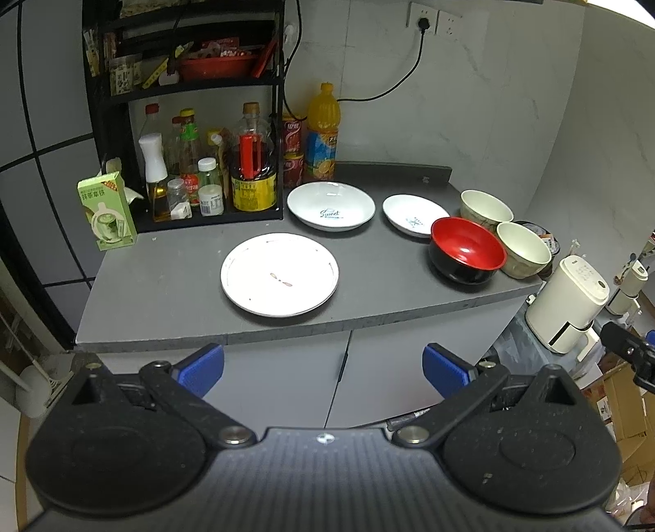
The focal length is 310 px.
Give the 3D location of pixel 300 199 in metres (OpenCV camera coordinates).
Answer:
(-0.056, -0.168, 0.691)

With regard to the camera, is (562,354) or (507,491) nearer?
(507,491)

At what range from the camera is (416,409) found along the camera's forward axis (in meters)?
0.974

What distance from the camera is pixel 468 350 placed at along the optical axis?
72.6 centimetres

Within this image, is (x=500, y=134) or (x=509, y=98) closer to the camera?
(x=509, y=98)

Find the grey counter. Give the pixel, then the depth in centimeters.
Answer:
(172, 286), 49.5 centimeters

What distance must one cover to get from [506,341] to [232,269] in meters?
0.849

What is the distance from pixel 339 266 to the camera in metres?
0.571

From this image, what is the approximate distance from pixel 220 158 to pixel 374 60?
18.27 inches

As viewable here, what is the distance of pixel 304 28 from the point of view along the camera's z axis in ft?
1.800

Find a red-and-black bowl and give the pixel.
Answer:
[467,255]

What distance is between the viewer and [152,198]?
0.575 m

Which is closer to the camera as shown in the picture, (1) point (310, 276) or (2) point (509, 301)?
(1) point (310, 276)

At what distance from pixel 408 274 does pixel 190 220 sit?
0.470 m

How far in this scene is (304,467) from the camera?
4.9 centimetres

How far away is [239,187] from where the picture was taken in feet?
1.986

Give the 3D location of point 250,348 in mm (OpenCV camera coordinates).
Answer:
(-124, 127, 490)

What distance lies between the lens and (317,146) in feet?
2.276

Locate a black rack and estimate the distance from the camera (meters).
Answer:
(184,102), 0.597 meters

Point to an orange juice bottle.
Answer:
(321, 133)

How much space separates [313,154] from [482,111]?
0.585m

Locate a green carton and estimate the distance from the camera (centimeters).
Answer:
(107, 210), 49.2 centimeters

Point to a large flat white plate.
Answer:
[279, 274]
